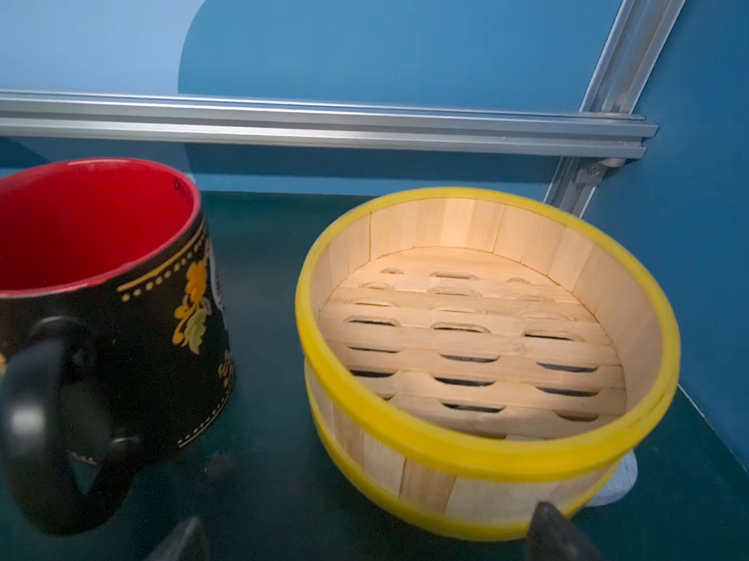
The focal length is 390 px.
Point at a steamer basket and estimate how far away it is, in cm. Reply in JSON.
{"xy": [488, 330], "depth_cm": 21.5}
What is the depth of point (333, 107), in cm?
35.6
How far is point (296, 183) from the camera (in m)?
0.410
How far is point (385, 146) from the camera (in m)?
0.361
